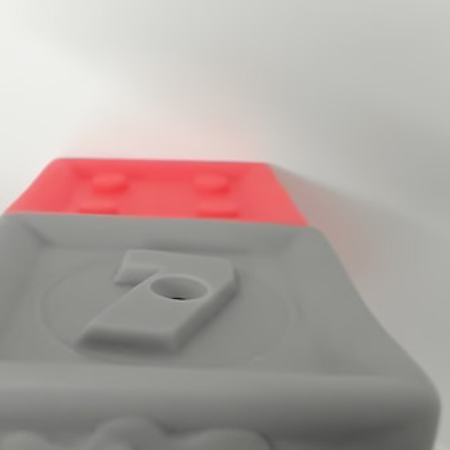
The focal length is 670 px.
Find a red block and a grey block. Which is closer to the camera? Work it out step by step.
Red block: at (242, 192), depth ≈ 14.5 cm
Grey block: at (118, 377), depth ≈ 6.9 cm
Depths: 6.9 < 14.5
Closer: grey block
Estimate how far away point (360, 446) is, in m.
0.072
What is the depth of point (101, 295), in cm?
8.9
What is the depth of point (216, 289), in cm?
8.9
